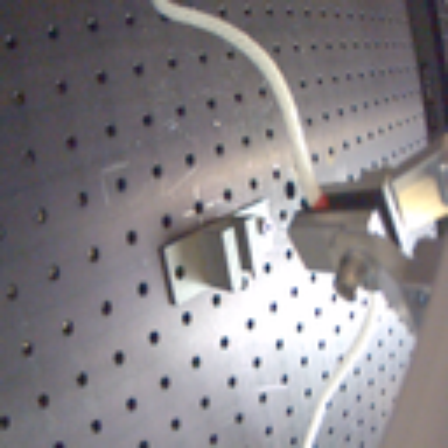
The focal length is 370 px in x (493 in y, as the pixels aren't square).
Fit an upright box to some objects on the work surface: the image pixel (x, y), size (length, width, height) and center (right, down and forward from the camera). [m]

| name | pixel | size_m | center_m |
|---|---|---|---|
| metal bracket | [225, 253] | [0.086, 0.037, 0.029] | [0.006, 0.016, 0.235] |

